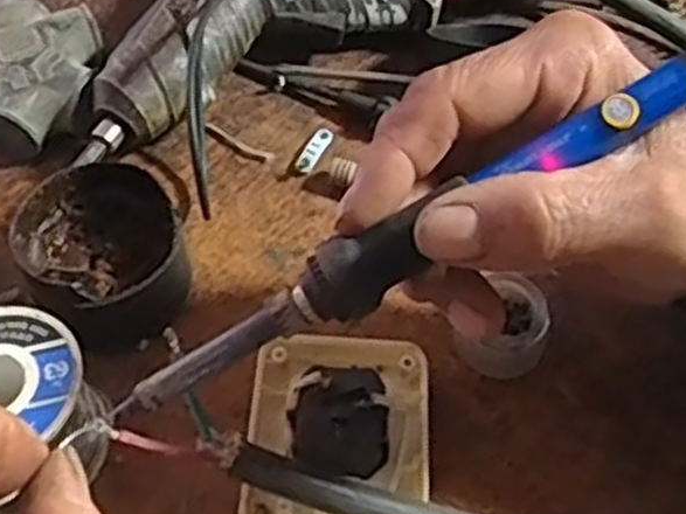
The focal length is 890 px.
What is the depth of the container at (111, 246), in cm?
33.8
